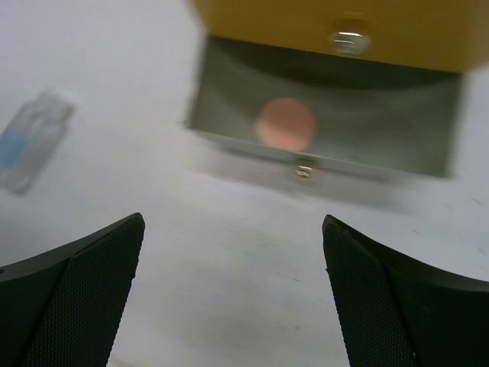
> Distance of the drawer located at 435,34 from the gripper fingertips (centimeters)?
Around 16.8 centimeters.
